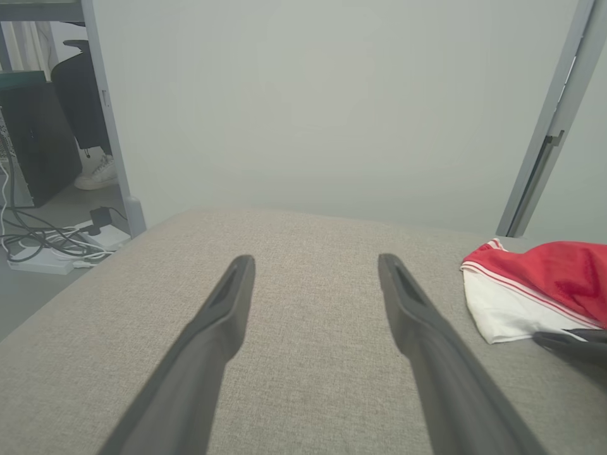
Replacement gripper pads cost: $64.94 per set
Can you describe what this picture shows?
Two gripper fingers extend over a beige fabric-like surface in front of pale panels, with a red and white cloth to the right and cables and a person's foot in the background at left.
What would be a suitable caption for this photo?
A gripper reaches over a beige surface with a red and white cloth on one side.
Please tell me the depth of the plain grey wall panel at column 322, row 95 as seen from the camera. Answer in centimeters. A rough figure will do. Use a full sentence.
Relative to the camera, the plain grey wall panel at column 322, row 95 sits at a depth of 67 cm.
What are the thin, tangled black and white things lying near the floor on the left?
Cables
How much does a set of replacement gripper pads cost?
A set of replacement gripper pads costs $64.94.
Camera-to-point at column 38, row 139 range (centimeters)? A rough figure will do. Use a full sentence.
The point at column 38, row 139 appears at a camera distance of 135 cm.
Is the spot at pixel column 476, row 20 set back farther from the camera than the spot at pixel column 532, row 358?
Yes.
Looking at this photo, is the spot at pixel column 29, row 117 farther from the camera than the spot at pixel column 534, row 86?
Yes.
